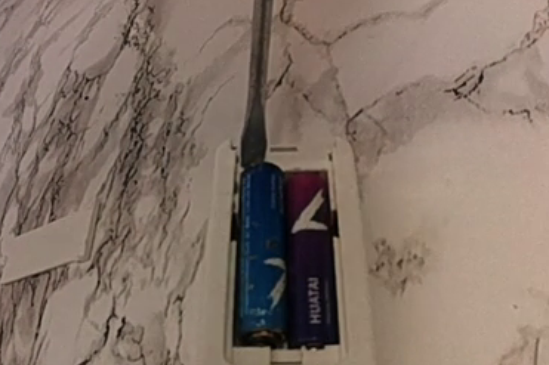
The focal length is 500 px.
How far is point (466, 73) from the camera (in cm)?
13.9
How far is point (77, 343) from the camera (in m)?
0.162
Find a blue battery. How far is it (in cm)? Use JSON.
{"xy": [262, 250], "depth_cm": 10.6}
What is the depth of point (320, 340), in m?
0.096
